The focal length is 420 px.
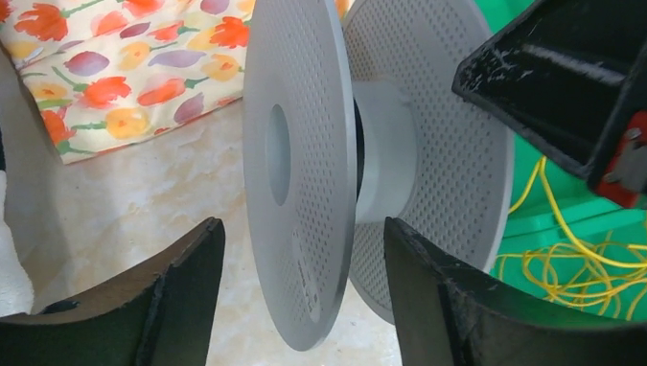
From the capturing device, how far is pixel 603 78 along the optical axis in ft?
0.352

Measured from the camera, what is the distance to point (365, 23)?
0.238m

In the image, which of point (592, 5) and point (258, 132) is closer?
point (592, 5)

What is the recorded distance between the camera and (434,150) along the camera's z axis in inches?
7.39

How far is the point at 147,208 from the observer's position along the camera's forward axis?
30.5 cm

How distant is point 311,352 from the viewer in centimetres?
31.1

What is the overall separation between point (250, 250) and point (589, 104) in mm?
252

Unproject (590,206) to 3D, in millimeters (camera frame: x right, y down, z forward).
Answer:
(186, 16, 295)

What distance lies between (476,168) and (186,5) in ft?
0.909

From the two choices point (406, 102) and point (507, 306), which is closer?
point (507, 306)

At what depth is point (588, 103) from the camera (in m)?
0.111

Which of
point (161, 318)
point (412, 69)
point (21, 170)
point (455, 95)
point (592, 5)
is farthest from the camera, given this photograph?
point (21, 170)

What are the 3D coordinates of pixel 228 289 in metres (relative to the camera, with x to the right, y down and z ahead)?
(-0.071, 0.080, 0.306)

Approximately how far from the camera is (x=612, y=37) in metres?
0.109

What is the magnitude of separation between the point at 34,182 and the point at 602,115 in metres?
0.336

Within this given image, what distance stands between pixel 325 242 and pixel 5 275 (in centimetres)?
17.3

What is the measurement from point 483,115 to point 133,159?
10.00 inches

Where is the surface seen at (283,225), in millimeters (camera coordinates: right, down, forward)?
(-20, 21, 202)

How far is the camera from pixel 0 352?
1.74 inches

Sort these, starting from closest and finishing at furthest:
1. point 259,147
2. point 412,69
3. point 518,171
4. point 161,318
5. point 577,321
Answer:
point 577,321, point 161,318, point 412,69, point 259,147, point 518,171

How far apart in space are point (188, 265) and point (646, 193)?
0.102 meters

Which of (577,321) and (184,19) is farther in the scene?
(184,19)

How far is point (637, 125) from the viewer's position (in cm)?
8.6
